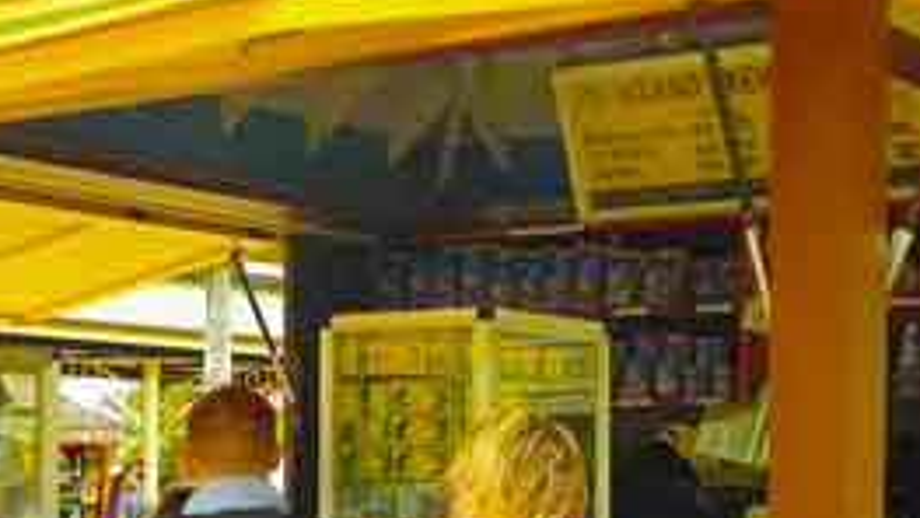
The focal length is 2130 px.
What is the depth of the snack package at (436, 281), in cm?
757.4
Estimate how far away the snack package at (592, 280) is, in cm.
730.9
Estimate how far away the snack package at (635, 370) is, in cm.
718.8
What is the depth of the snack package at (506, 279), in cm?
741.2
